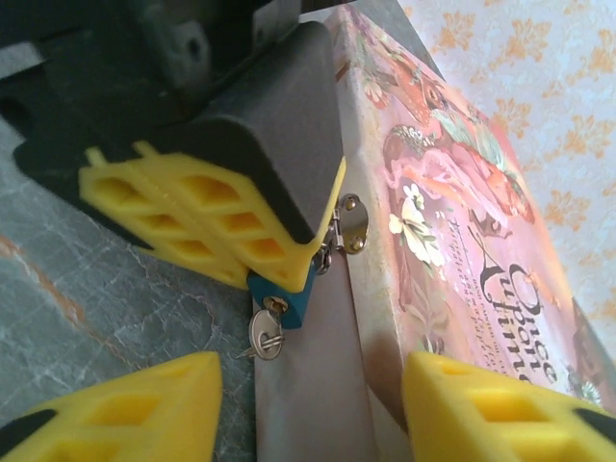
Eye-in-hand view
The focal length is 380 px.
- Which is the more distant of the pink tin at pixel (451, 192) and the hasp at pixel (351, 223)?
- The pink tin is more distant.
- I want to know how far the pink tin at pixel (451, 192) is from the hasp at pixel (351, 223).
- It's about 7.6 cm.
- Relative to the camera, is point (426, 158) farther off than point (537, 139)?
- no
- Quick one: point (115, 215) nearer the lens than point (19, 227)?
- yes
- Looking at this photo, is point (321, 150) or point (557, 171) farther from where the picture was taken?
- My answer is point (557, 171).
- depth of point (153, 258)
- About 16.7 cm from the camera.
